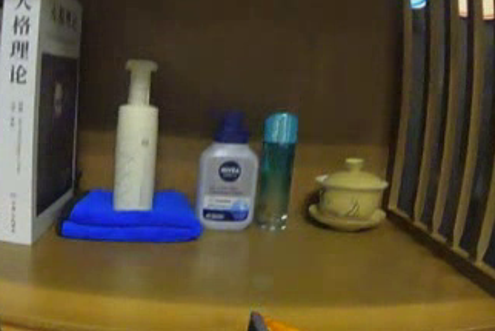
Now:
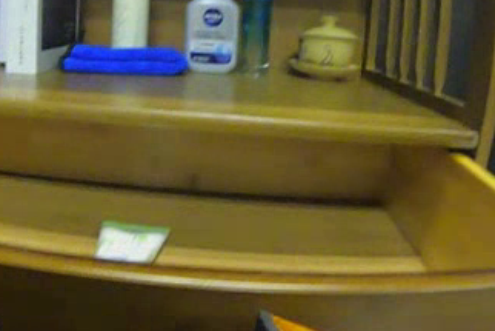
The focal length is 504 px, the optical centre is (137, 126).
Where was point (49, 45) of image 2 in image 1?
[45, 204]
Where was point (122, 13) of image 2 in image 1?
[126, 164]
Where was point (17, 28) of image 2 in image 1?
[9, 193]
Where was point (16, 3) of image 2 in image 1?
[7, 164]
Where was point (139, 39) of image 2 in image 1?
[145, 194]
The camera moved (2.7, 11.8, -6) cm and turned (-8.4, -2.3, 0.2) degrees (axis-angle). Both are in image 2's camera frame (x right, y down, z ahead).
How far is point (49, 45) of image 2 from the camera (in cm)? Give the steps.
Same point in image 1: (45, 204)
Lens distortion: too large to triangulate
Estimated depth ≈ 54.8 cm
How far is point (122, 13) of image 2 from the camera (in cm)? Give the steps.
Same point in image 1: (126, 164)
Lens distortion: too large to triangulate
Estimated depth ≈ 58.8 cm
